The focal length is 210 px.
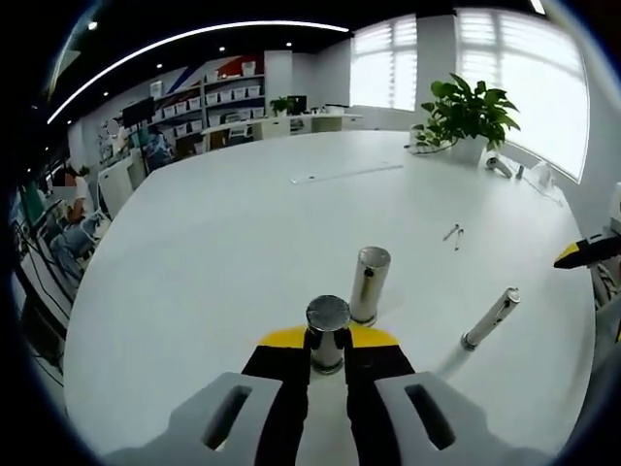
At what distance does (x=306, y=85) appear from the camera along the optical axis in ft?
14.024

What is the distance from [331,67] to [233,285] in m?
5.200

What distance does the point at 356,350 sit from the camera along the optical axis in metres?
0.077

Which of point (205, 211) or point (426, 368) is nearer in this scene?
point (426, 368)

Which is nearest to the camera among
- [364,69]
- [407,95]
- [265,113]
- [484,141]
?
[484,141]

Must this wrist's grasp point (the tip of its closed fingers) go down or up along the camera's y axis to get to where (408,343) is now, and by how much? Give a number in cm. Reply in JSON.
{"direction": "down", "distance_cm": 2.2}

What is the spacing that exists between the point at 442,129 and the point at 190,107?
507.7 centimetres

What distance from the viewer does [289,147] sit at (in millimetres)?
657

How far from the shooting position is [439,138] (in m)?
0.572

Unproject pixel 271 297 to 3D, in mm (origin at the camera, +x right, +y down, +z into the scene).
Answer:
(-46, 52, 169)

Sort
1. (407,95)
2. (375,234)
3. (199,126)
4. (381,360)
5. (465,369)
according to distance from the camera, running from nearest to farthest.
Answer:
1. (381,360)
2. (465,369)
3. (375,234)
4. (407,95)
5. (199,126)

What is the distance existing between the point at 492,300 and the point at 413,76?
3.350 metres

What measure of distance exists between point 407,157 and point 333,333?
621 millimetres

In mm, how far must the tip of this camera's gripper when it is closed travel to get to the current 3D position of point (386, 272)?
51

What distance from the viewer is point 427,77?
6.142 feet

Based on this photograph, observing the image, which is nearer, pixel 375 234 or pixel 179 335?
pixel 179 335

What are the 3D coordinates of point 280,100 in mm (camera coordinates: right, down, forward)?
(-668, -2110, 2614)

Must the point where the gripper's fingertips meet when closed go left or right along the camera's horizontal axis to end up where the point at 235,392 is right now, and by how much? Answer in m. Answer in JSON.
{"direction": "left", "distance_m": 0.033}

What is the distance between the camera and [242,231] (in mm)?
248

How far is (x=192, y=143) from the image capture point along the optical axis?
3693 mm

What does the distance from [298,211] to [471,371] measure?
27.7 centimetres

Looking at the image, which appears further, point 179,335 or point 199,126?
point 199,126

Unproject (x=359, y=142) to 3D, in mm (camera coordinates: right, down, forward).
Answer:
(138, -370, 733)

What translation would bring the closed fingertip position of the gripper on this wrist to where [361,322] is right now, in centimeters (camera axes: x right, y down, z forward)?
(2.5, 0.6, 3.0)

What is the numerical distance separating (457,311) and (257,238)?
0.228 m

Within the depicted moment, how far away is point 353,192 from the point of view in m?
0.340

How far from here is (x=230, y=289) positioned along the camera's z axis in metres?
0.173
